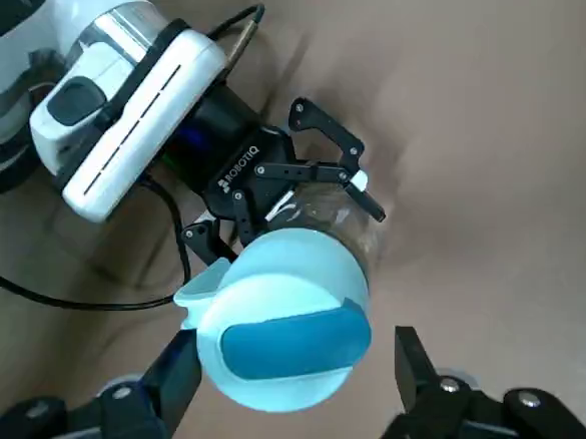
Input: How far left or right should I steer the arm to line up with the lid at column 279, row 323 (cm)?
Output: left by 0.6 cm
